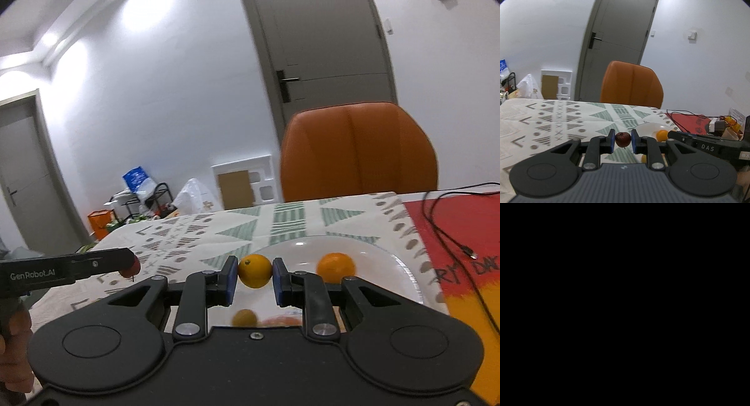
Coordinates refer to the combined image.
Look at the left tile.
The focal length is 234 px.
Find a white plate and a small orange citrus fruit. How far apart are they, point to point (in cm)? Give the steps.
White plate: pixel (403, 265), depth: about 19.4 cm
Small orange citrus fruit: pixel (255, 270), depth: about 12.2 cm
Difference in the image plane: about 14.8 cm
Depth difference = 19.4 - 12.2 = 7.2 cm
Straight-line distance = sqrt(difference in the image plane^2 + depth difference^2) = sqrt(14.8^2 + 7.2^2) = 16.5 cm
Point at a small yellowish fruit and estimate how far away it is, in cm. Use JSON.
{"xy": [244, 318], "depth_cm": 20.6}
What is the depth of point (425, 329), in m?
0.05
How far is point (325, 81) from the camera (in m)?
1.33
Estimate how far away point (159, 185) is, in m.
1.87
